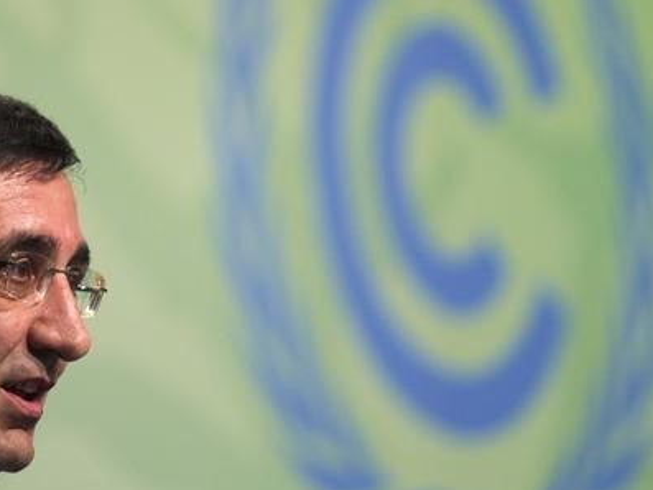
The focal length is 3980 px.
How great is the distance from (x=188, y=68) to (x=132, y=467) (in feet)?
2.53

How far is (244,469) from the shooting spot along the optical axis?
6.87 metres

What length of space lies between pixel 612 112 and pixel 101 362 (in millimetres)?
2315

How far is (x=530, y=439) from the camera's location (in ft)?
26.0

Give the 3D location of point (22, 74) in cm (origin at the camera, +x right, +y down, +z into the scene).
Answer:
(-48, -27, 633)

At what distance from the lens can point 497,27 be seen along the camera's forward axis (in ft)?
26.7

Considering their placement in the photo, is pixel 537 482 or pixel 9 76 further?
pixel 537 482

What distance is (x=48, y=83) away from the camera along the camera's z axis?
641cm

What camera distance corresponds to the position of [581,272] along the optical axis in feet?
27.2

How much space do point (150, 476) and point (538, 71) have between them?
1986mm

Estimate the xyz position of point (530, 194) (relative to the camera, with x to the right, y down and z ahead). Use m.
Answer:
(0.42, -0.10, 8.13)

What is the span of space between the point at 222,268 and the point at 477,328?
111 cm

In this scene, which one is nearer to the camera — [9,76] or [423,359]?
[9,76]

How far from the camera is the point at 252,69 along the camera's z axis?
23.3 feet

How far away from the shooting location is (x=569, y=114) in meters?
8.34

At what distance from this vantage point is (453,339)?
7.78 meters

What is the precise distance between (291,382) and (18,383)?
2.40m

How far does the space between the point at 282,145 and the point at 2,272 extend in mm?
2537

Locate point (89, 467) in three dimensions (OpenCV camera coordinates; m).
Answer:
(-0.38, 0.36, 6.37)

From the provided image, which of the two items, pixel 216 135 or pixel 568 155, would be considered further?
pixel 568 155

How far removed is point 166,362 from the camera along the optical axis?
6652mm
